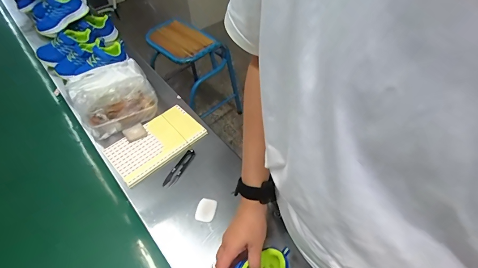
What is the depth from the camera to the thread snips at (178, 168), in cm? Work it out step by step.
Opposite edges: (191, 149), (163, 186)
Actual span across the line of sight ≈ 10.2 cm
Span in pixels = √((191 − 163)² + (186 − 149)²) = 46 px
Focal length ≈ 300 px
Depth = focal length × actual span / span in pixels = 300 × 10.2 / 46 = 66.5 cm
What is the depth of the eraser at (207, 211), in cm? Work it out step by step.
Opposite edges: (209, 198), (202, 222)
Actual span across the line of sight ≈ 4.8 cm
Span in pixels = √((209 − 202)² + (222 − 198)²) = 25 px
Depth = focal length × actual span / span in pixels = 300 × 4.8 / 25 = 57.6 cm
